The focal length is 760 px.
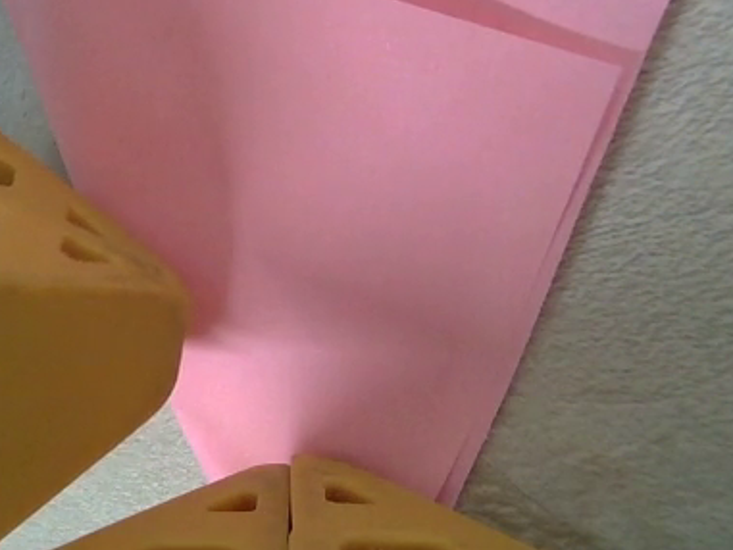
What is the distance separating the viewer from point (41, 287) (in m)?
0.060

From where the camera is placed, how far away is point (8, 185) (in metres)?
0.083

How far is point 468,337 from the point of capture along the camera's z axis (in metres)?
0.079

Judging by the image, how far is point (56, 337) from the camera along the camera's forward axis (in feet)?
0.210

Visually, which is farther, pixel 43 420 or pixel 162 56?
pixel 162 56

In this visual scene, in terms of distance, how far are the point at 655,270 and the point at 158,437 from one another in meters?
0.073

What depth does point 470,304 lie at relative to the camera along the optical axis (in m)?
0.078

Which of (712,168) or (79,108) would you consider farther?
(79,108)

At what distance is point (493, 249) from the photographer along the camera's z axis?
0.248ft

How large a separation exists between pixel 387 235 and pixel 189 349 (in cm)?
3.5

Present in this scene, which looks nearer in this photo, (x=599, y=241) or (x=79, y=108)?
(x=599, y=241)

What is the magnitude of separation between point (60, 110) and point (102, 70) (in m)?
0.011

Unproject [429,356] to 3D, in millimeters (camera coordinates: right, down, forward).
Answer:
(7, 9, 82)

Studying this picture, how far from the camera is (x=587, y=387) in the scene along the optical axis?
75 mm

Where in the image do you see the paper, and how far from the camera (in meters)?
(391, 93), 0.076 meters

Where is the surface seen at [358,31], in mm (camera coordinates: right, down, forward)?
(-1, -25, 76)

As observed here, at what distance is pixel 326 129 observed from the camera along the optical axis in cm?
8.1

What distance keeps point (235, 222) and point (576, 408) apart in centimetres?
4.3
